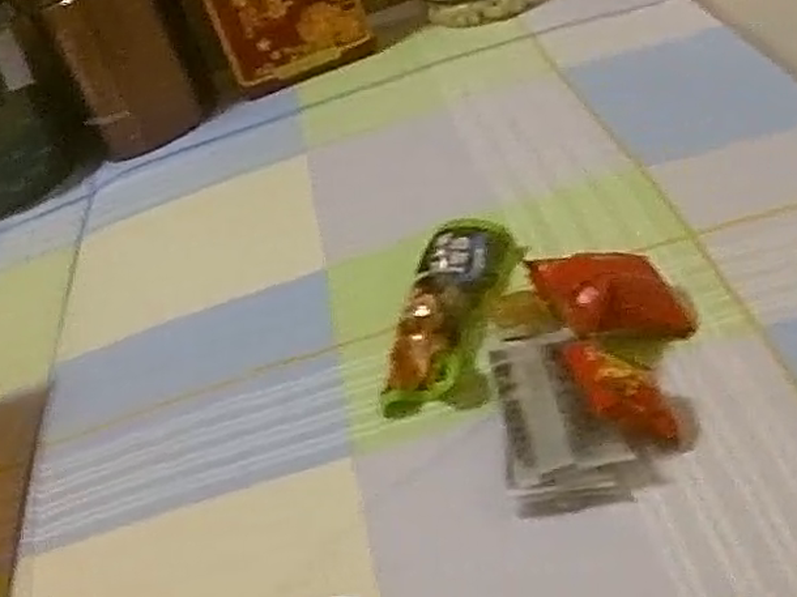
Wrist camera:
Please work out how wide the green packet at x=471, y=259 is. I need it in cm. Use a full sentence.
Measured across, the green packet at x=471, y=259 comes to 3.6 centimeters.
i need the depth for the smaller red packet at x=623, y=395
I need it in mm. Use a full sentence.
The camera sees the smaller red packet at x=623, y=395 at a depth of 345 millimeters.
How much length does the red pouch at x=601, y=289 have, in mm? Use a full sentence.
The estimate for the length of the red pouch at x=601, y=289 is 57 millimeters.
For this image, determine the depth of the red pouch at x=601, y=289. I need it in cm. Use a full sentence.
From where the picture was taken, the red pouch at x=601, y=289 is about 37.6 centimeters away.
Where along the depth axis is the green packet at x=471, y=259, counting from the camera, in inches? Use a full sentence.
The camera is separated from the green packet at x=471, y=259 by 17.7 inches.
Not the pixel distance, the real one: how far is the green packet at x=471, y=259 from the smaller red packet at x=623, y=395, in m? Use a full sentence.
A string stretched from the green packet at x=471, y=259 to the smaller red packet at x=623, y=395 would measure 0.136 meters.
